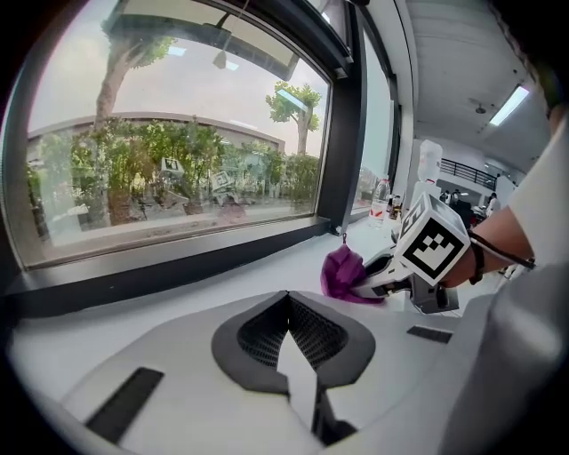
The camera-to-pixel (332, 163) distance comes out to 45.8 cm.
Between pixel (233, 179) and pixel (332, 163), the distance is 36.3 cm.
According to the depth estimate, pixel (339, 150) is 43.2 cm from the camera.
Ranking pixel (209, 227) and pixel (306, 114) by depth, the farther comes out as pixel (306, 114).
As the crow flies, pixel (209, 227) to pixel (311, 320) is 28.6 cm.
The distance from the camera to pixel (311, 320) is 7.4 cm.
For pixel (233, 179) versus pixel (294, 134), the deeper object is pixel (294, 134).
